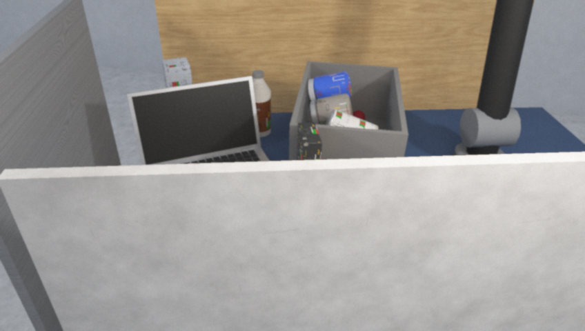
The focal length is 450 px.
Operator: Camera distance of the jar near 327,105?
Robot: 1.15 m
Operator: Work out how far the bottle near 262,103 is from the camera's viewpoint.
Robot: 1.22 m
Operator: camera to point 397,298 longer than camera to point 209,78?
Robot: no
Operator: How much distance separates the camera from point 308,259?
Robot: 0.64 m
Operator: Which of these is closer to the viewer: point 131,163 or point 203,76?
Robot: point 203,76
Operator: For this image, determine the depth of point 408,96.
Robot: 1.69 m
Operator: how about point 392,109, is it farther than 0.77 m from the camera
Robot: yes
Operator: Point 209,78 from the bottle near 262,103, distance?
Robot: 0.43 m
